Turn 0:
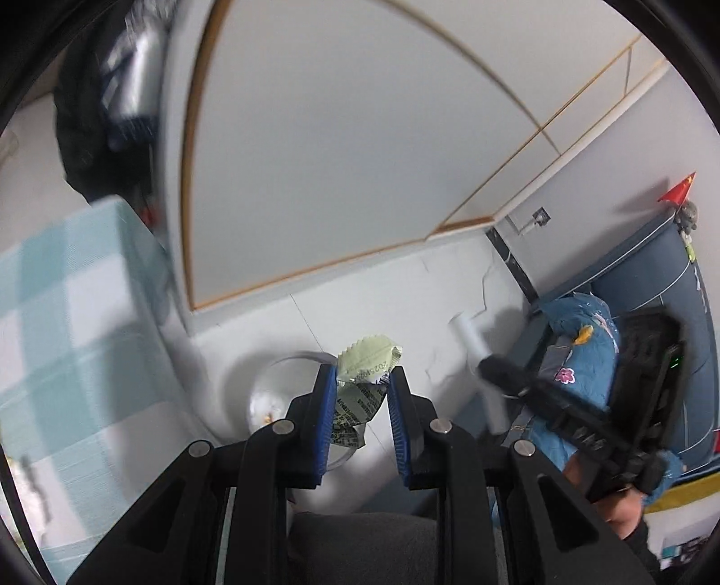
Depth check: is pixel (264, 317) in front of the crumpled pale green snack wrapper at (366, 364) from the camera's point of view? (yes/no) No.
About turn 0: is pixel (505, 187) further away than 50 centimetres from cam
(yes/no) Yes.
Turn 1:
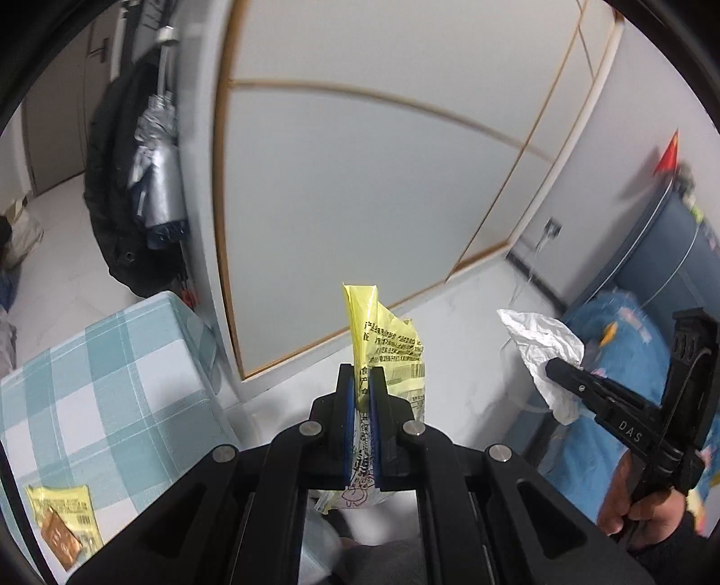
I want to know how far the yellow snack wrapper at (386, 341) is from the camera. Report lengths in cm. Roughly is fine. 13 centimetres.
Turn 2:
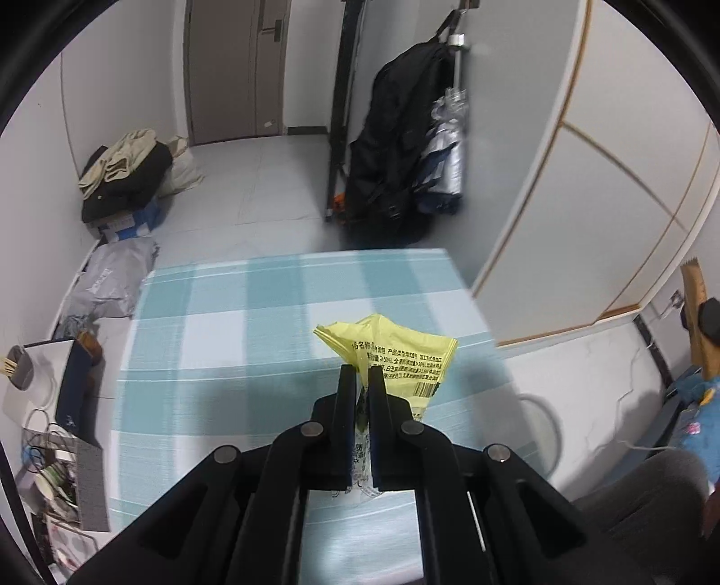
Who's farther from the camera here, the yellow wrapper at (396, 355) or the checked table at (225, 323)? The checked table.
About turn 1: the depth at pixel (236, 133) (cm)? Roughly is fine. 20 centimetres.
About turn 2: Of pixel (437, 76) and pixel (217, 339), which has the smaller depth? Pixel (217, 339).
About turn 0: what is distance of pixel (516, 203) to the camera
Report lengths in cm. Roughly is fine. 116 centimetres.
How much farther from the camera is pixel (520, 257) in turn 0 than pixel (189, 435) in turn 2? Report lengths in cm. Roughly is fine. 115 centimetres.
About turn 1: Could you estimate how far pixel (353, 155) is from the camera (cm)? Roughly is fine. 31 centimetres.
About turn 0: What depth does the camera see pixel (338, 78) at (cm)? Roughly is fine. 20 centimetres.
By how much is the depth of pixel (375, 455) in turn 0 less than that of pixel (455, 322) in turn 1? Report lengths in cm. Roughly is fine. 38 centimetres.
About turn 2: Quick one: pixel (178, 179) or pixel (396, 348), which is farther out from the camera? Pixel (178, 179).
